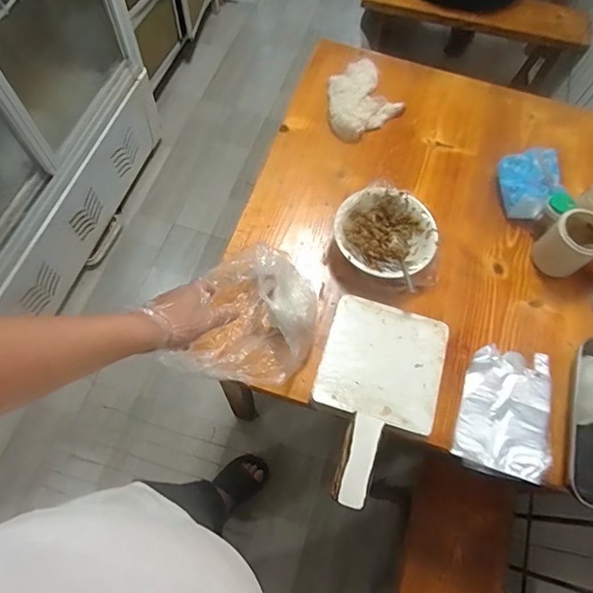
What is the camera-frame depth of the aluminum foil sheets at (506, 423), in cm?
68.3
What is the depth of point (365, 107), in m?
0.902
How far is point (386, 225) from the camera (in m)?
0.740
